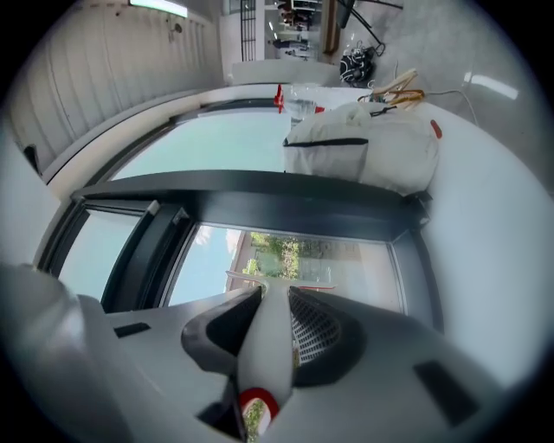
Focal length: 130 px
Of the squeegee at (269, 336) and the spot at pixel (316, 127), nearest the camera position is the squeegee at (269, 336).
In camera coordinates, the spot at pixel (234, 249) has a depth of 330 mm.
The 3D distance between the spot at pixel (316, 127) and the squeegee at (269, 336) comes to 354 mm.
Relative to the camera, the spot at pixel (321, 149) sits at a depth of 262 mm.
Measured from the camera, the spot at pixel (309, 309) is 78 mm away.
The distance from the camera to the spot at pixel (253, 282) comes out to 138 mm.
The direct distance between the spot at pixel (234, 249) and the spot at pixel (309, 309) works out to 286 mm.
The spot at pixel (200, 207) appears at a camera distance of 281 mm.
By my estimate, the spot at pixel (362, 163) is 252 mm from the camera.
